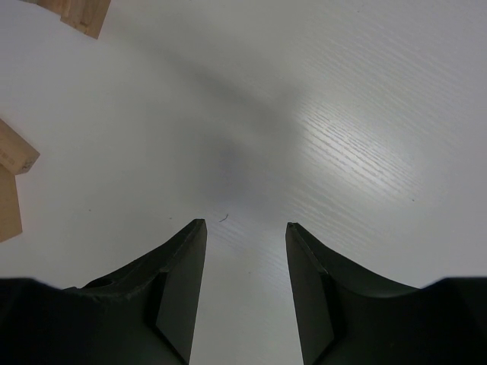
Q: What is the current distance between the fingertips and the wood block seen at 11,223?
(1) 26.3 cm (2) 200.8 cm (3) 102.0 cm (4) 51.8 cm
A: 1
